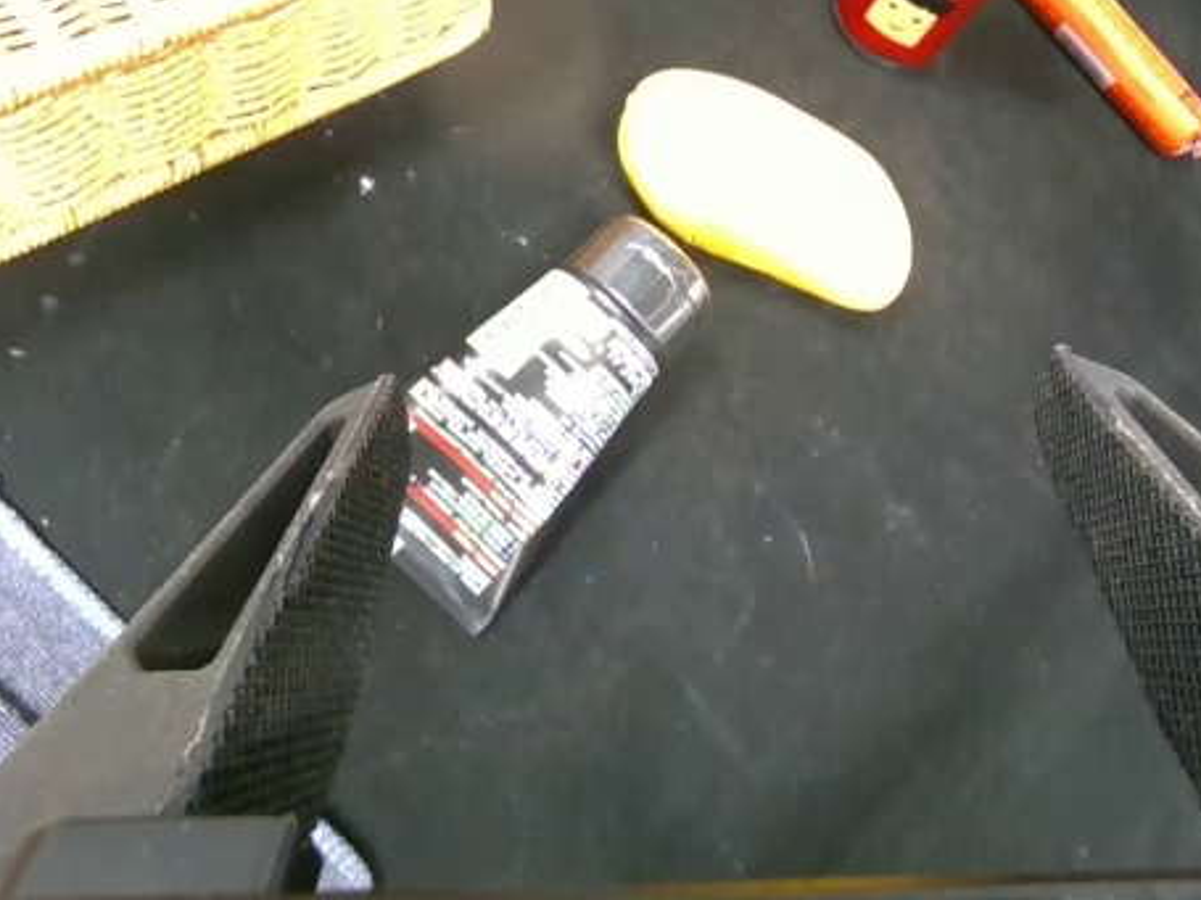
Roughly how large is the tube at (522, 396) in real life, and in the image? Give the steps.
Real span ≈ 13.0 cm
Endpoints: (407, 569), (641, 221)
Apparent span = √((641 - 407)² + (569 - 221)²) = 419 px
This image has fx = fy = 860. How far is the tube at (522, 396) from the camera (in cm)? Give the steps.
Depth = focal length × real span / apparent span = 860 × 13.0 / 419 = 26.7 cm
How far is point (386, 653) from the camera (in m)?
0.250
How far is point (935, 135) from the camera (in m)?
0.388
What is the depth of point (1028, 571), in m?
0.328
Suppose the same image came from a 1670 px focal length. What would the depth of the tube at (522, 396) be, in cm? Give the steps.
Depth = focal length × real span / apparent span = 1670 × 13.0 / 419 = 51.8 cm
